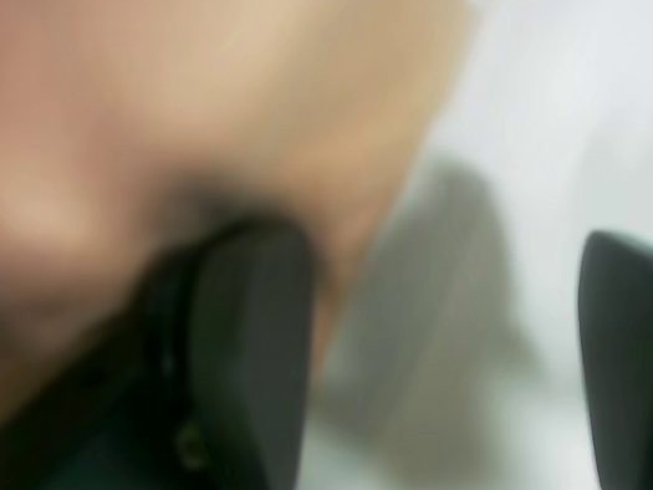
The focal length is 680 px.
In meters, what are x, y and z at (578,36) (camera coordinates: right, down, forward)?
(0.051, -0.042, 0.137)

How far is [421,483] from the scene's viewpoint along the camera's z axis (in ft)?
0.465

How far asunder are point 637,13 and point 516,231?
0.050m

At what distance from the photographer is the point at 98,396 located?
7.9 cm

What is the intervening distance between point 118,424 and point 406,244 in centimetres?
7.9

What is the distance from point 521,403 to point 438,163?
0.054m

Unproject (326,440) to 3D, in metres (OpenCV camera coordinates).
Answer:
(0.000, 0.042, 0.144)

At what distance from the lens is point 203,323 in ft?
0.277

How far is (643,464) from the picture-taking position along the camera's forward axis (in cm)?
7.9

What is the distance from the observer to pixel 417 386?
142 millimetres

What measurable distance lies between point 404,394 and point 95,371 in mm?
74

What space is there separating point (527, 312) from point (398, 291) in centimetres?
2.8

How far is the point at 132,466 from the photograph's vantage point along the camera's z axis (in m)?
0.079

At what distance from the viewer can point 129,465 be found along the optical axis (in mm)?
79

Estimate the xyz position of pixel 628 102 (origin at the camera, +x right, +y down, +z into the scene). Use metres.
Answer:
(0.062, -0.029, 0.135)

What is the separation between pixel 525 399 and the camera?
138 millimetres

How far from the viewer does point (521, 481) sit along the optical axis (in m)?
0.138
